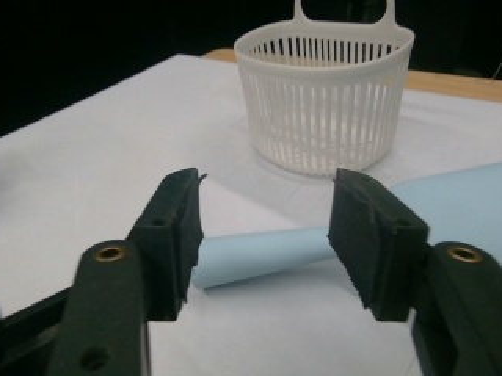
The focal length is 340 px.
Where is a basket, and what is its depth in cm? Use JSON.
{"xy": [327, 94], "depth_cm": 22.3}
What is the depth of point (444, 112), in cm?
32.4
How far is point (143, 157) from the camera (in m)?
0.349
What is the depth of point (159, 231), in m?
0.073
